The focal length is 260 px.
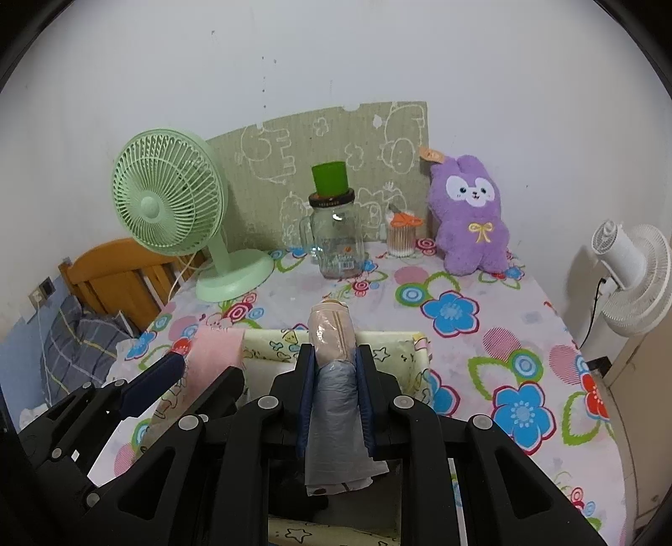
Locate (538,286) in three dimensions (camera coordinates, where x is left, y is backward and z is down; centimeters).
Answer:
(-33.8, -33.0, -0.2)

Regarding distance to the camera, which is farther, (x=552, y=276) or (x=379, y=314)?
(x=552, y=276)

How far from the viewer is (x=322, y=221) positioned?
38.1 centimetres

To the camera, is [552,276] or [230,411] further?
[552,276]

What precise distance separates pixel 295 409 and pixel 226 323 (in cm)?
35.1

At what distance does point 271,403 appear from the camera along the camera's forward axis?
0.077 metres

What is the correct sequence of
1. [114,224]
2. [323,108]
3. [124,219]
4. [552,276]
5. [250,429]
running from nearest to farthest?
1. [250,429]
2. [124,219]
3. [323,108]
4. [552,276]
5. [114,224]

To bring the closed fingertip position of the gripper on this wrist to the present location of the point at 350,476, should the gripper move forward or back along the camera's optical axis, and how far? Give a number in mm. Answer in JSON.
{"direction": "back", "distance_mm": 34}

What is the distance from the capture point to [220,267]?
18.70 inches

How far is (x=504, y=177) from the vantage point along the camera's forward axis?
1.362 feet

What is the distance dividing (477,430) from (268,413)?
0.214 feet

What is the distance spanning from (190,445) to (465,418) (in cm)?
24.0

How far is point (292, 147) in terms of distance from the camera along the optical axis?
17.67 inches

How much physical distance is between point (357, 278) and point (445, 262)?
5.99 inches

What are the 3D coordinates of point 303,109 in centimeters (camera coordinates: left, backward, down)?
(5.7, -40.1, -33.6)

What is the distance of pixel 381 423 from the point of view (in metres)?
0.071

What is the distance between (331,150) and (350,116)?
79 millimetres

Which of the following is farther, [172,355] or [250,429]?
[172,355]

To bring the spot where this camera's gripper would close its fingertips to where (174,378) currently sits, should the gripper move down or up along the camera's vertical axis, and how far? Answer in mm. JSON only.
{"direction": "down", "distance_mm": 18}

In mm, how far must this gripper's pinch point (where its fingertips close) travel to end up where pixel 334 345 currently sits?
19

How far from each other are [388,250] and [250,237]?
12.41 inches

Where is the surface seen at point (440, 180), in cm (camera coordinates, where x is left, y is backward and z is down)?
(-18.4, -39.1, -18.4)

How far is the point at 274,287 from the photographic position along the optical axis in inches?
17.83

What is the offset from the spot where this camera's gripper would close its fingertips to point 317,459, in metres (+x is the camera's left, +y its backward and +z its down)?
(0.009, 0.029, 0.042)

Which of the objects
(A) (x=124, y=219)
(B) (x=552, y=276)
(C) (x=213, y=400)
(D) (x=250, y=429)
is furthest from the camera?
(B) (x=552, y=276)

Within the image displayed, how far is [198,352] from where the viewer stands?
0.147 m

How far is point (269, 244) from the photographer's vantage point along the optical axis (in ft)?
1.907
